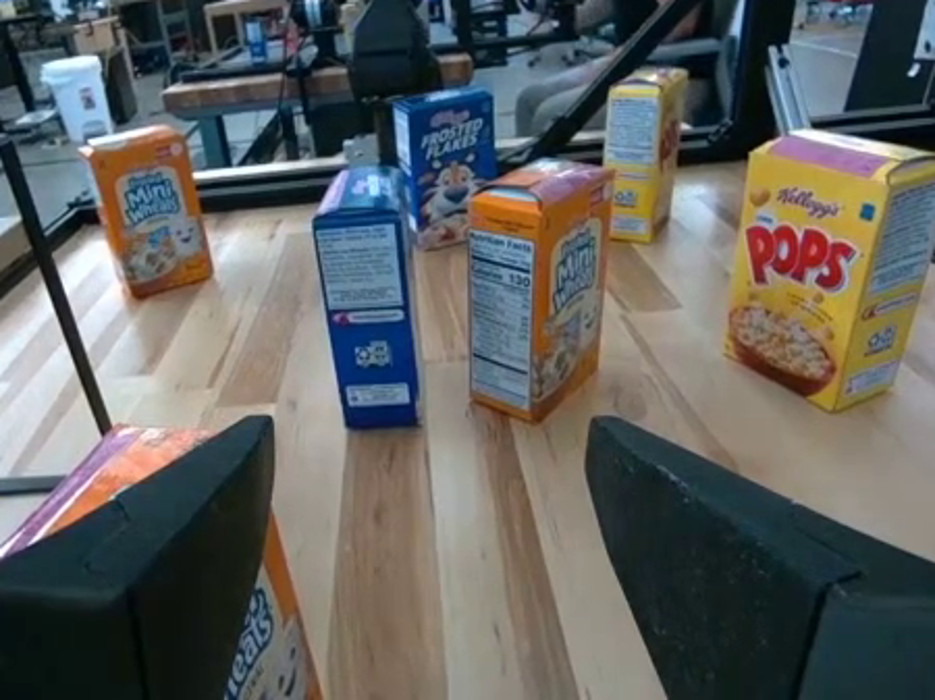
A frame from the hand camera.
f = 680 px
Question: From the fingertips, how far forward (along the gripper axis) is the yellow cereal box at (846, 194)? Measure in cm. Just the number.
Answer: 20.9

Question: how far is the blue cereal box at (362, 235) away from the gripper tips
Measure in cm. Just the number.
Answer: 21.6

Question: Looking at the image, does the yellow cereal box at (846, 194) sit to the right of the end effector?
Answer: yep

